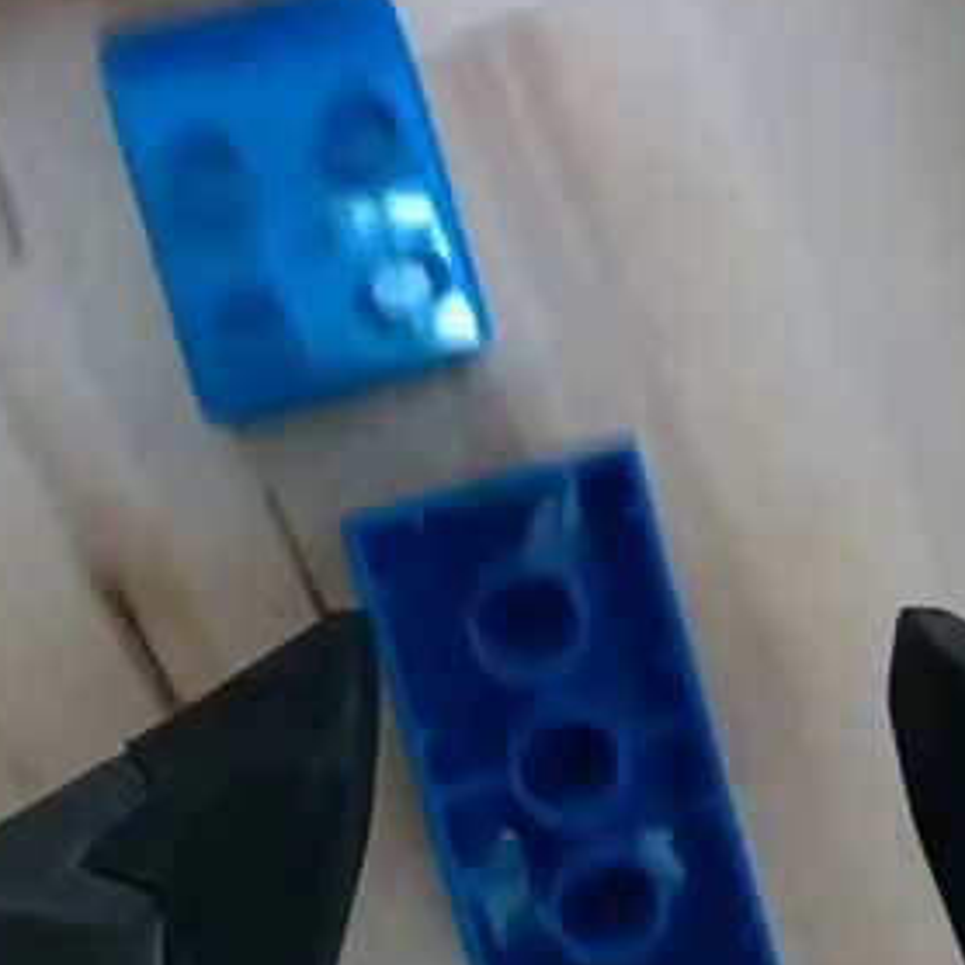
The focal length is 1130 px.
- Suppose a detector swapped the horizontal pixel positions of the long blue block seen at (560,761) and the square blue block seen at (293,189), with x growing rightward. Would the x-value it gives the square blue block seen at (293,189) be too large or too small?
- Too large
- Which side of the square blue block seen at (293,189) is the inner side, facing the long blue block seen at (560,761), in the image, right or left?
- Right
- Trimming the image from the bottom edge upward, which of the square blue block seen at (293,189) or the long blue block seen at (560,761) stays visible longer?
- The square blue block
